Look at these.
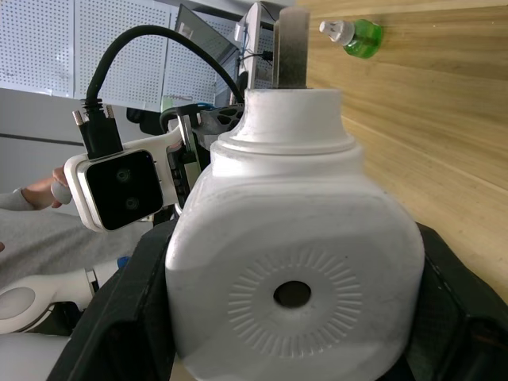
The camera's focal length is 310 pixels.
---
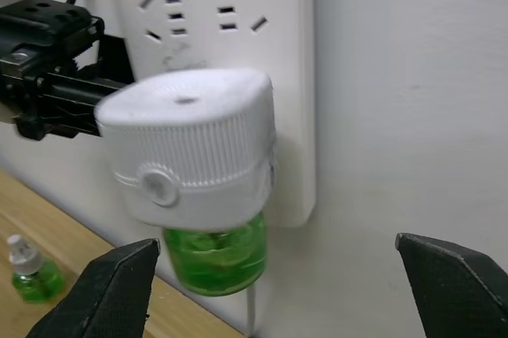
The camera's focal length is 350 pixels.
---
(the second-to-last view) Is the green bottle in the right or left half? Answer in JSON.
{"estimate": "right"}
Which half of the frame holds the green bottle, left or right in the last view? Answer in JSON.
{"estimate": "left"}
